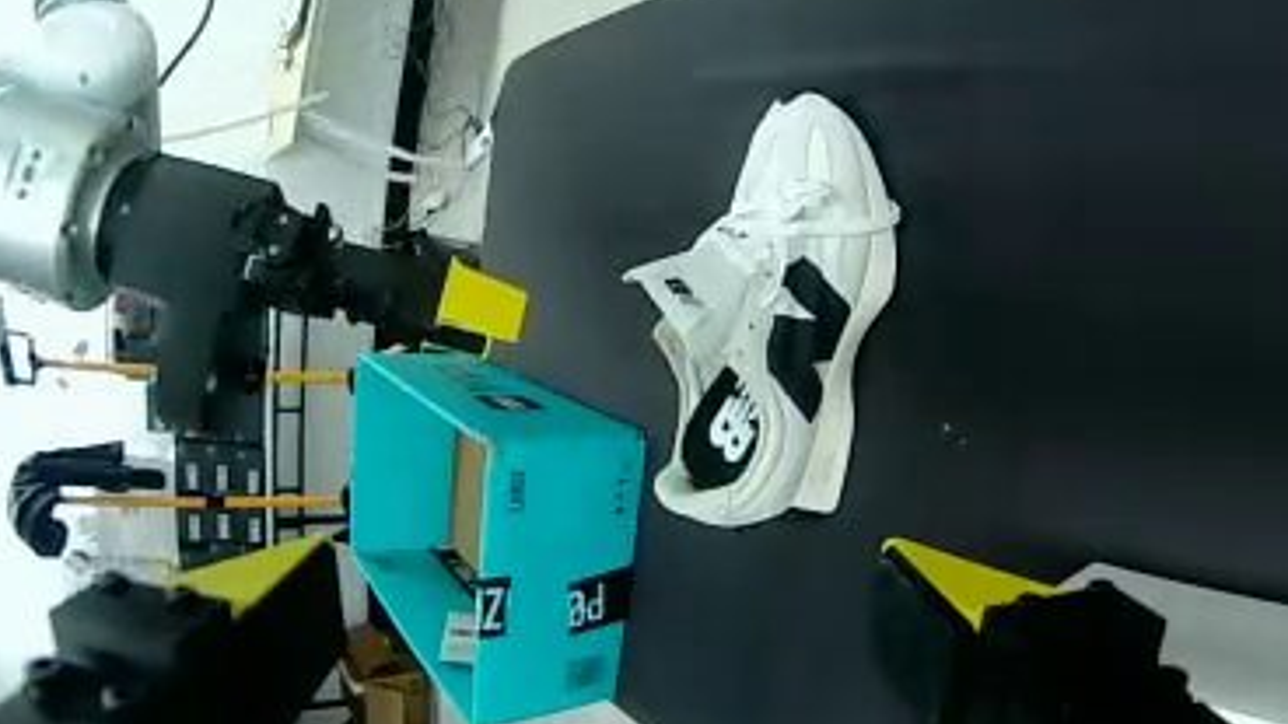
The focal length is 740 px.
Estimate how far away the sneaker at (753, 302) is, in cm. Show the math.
Physical size ~ 28.0 cm
Edge pixels: (699, 517), (806, 97)
Size in pixels = sqrt((806 - 699)**2 + (517 - 97)**2) = 433 px
Depth = focal length * physical size / size in pixels = 740 * 28.0 / 433 = 47.9 cm
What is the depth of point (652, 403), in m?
0.652
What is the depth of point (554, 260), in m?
0.809
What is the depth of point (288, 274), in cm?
28.4
